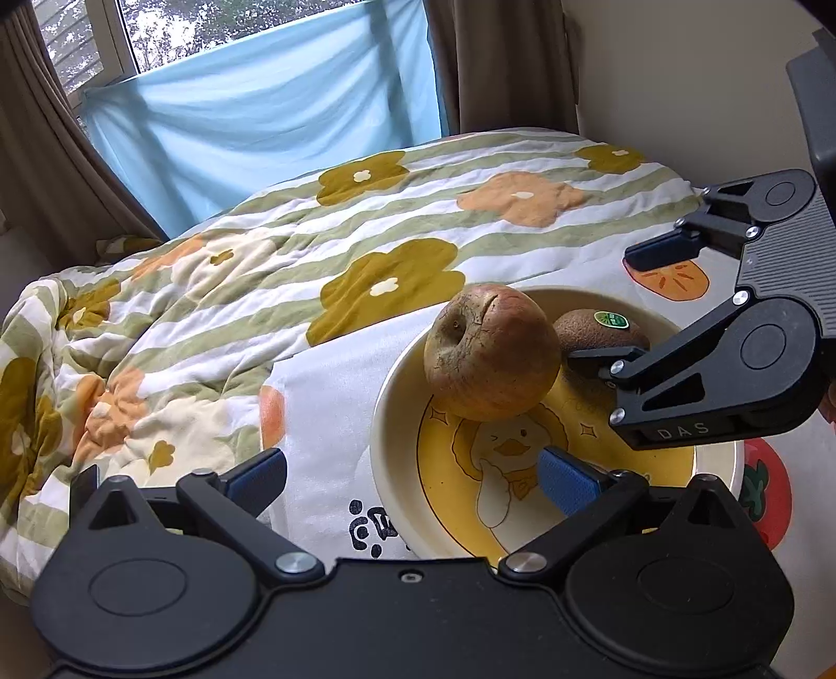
The segment joining the kiwi at (601, 332) and the bowl at (389, 412) has a length of 12.3 cm.
The kiwi is at a depth of 19.5 cm.
Between the white cloth and the apple, the one more in the foreground is the apple.
The bowl appears at a camera distance of 20.0 cm.
